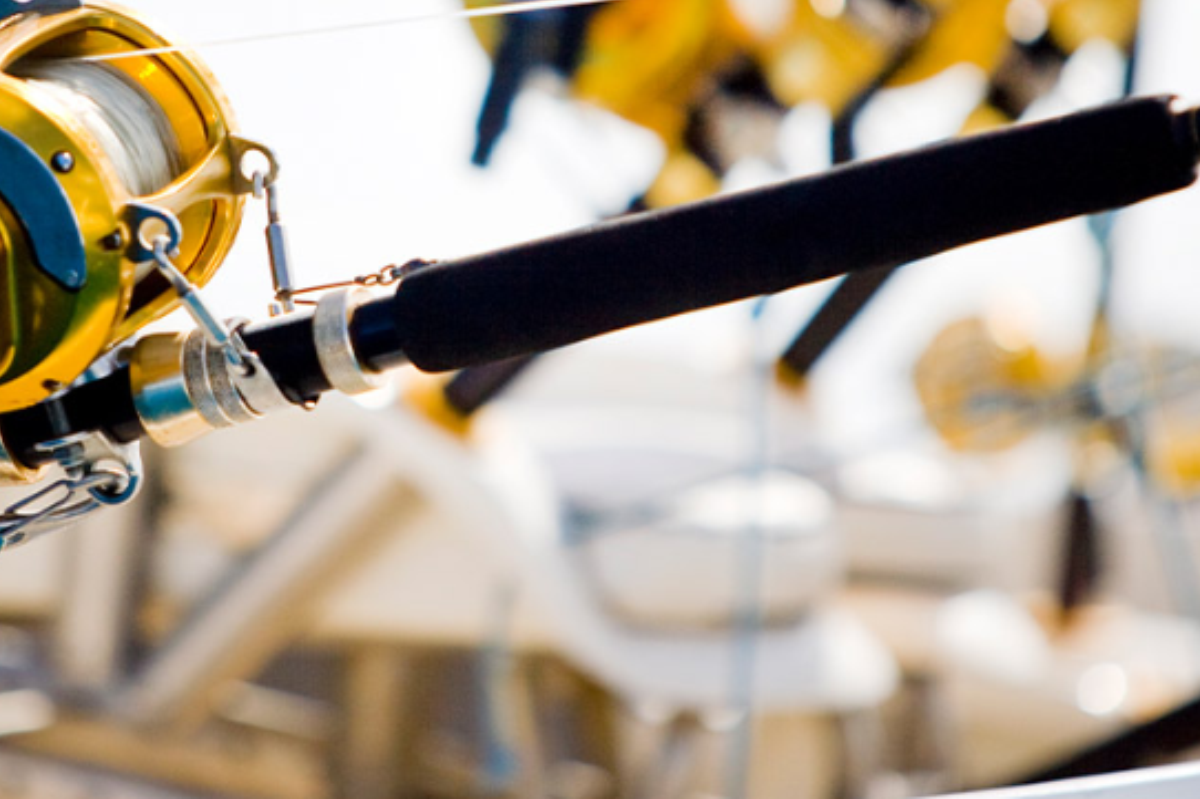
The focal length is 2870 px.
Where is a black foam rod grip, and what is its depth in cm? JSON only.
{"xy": [791, 231], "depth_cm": 92.1}
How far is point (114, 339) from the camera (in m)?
0.946
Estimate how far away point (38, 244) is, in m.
0.918
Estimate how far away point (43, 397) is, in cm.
94.4
